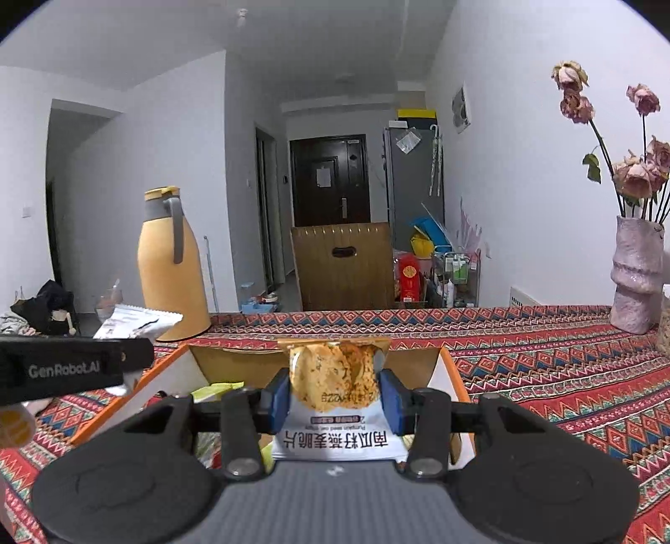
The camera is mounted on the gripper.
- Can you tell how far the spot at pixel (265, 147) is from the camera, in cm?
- 360.3 centimeters.
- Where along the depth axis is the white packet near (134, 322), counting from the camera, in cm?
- 17.3 centimeters.
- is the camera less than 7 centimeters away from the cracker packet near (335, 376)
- Nope.
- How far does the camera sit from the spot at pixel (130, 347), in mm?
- 121 millimeters.
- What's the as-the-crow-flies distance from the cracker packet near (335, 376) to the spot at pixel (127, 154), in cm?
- 354.1 centimeters.
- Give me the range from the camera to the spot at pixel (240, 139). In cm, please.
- 272.0 centimeters.
